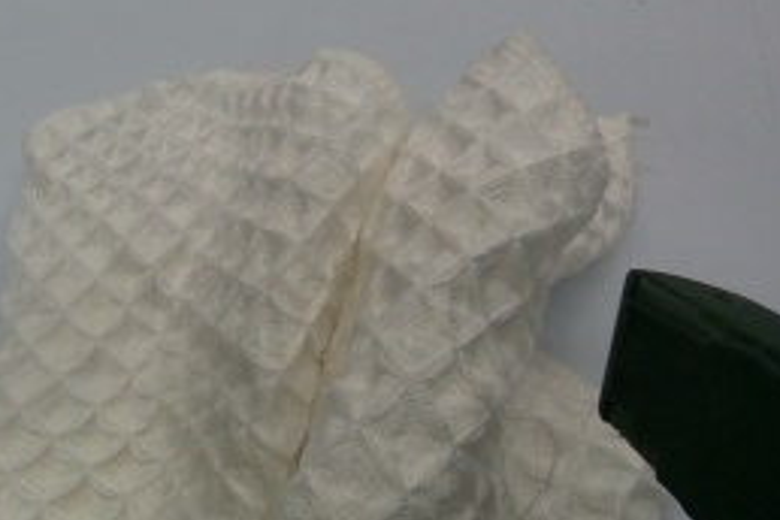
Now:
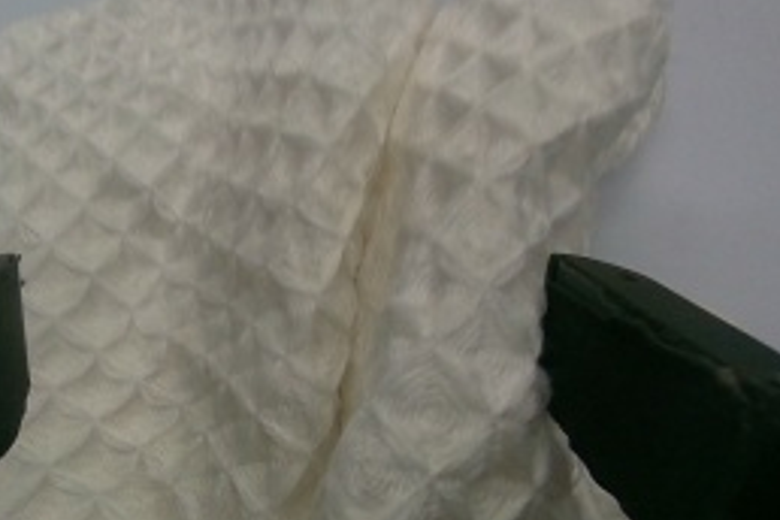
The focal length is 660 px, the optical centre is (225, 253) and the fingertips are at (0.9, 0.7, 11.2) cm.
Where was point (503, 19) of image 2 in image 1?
[463, 141]
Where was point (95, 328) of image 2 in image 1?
[96, 385]
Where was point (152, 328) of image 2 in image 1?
[146, 389]
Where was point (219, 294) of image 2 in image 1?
[204, 364]
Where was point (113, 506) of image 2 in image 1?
out of view
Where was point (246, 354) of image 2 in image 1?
[219, 419]
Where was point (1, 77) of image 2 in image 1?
[39, 158]
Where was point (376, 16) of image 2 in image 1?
[353, 133]
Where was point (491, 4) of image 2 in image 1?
[454, 127]
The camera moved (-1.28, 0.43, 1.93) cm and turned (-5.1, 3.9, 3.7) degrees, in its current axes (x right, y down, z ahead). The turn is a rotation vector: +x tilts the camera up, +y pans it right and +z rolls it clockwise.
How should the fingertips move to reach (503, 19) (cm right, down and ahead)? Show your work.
Match in image 1: (463, 141)
Lens distortion: small
Without the rotation = (463, 141) rotated by (5.1, -3.9, -3.7) degrees = (408, 69)
Shift in x = 408 - 503 = -95 px
Pixels from centre = 408 - 225 = 183 px
Depth = (focal length · move right - pixels from centre · move ahead) / shift = (660 · (-1.28) - 183 · 1.93) / (-95) = (-844.8 - 353.19) / (-95) = -1197.99 / (-95) = 12.6 cm
Right of the camera = (x - centre x) · depth / focal length = (503 - 225) · 12.6 / 660 = 5.3 cm
Down from the camera = (y - centre y) · depth / focal length = (19 - 253) · 12.6 / 660 = -4.5 cm
Offset = (right, down, depth) - fingertips = (5.3, -4.5, 12.6) - (0.9, 0.7, 11.2) = (4.4, -5.2, 1.4) cm
Would the fingertips close on that exact spot? no
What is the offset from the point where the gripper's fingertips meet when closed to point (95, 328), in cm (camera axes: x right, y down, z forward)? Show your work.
Match in image 1: (96, 385)
Lens distortion: small
Without the rotation = (96, 385) rotated by (5.1, -3.9, -3.7) degrees = (58, 336)
Shift in x = 58 - 95 = -37 px
Pixels from centre = 58 - 225 = -167 px
Depth = (focal length · move right - pixels from centre · move ahead) / shift = (660 · (-1.28) - (-167) · 1.93) / (-37) = (-844.8 - (-322.31)) / (-37) = -522.49 / (-37) = 14.1 cm
Right of the camera = (x - centre x) · depth / focal length = (95 - 225) · 14.1 / 660 = -2.8 cm
Down from the camera = (y - centre y) · depth / focal length = (328 - 253) · 14.1 / 660 = 1.6 cm
Offset = (right, down, depth) - fingertips = (-2.8, 1.6, 14.1) - (0.9, 0.7, 11.2) = (-3.7, 0.9, 2.9) cm
Would the fingertips close on that exact spot? no
